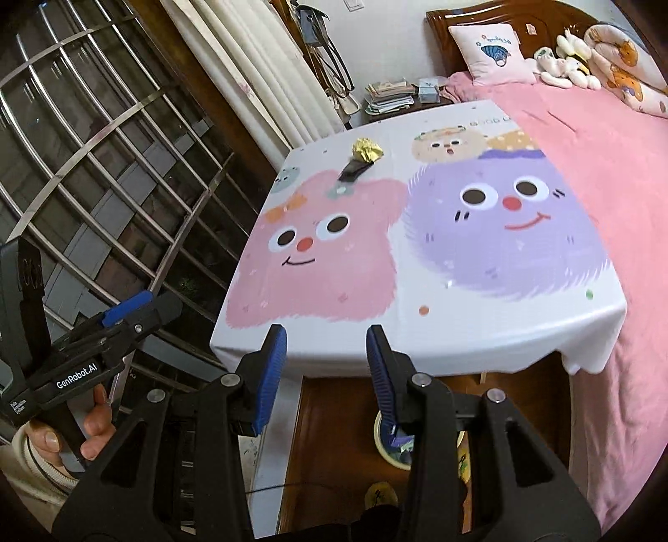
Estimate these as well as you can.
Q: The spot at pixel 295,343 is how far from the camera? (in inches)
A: Maybe 14.1 in.
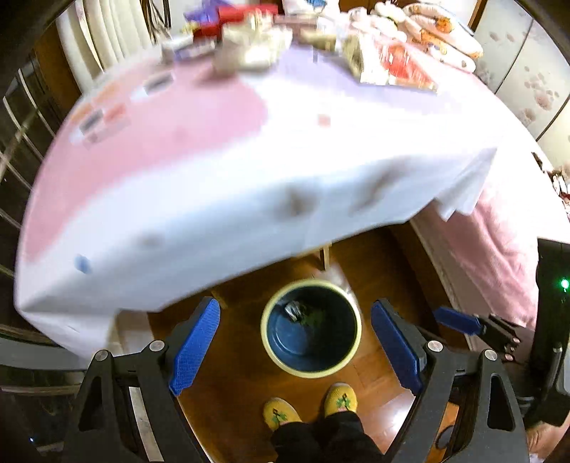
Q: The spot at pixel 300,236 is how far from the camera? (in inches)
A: Maybe 7.7 in.
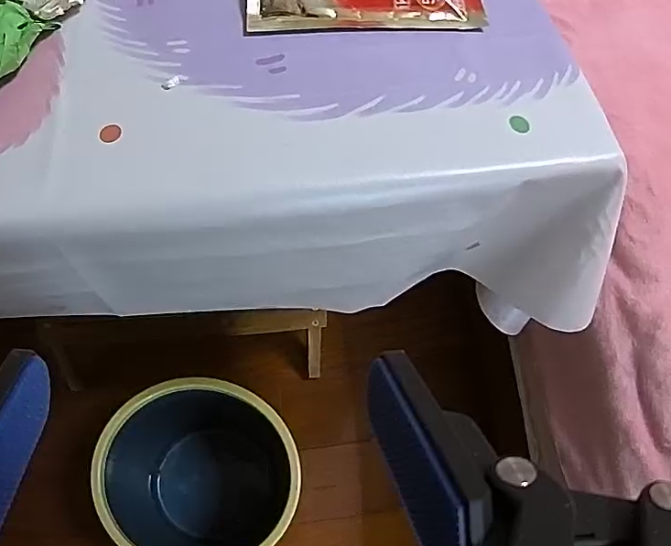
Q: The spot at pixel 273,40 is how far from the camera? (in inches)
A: Maybe 12.6 in.
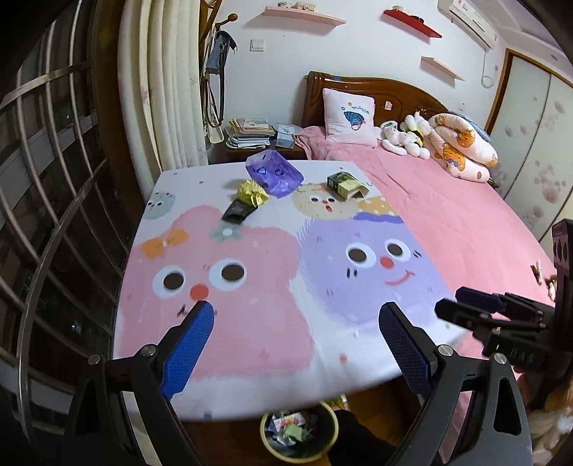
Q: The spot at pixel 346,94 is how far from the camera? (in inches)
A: Maybe 45.9 in.
